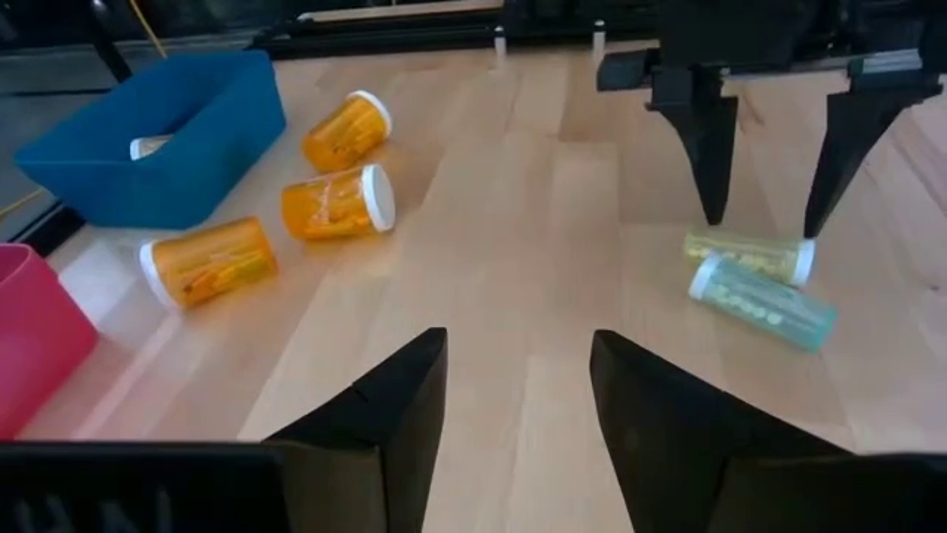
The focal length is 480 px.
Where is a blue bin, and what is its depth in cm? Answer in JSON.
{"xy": [93, 176], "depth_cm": 34.6}
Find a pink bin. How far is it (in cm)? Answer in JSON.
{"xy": [48, 332], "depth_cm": 27.2}
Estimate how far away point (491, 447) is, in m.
0.226
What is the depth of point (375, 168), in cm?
32.7
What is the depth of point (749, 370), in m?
0.238
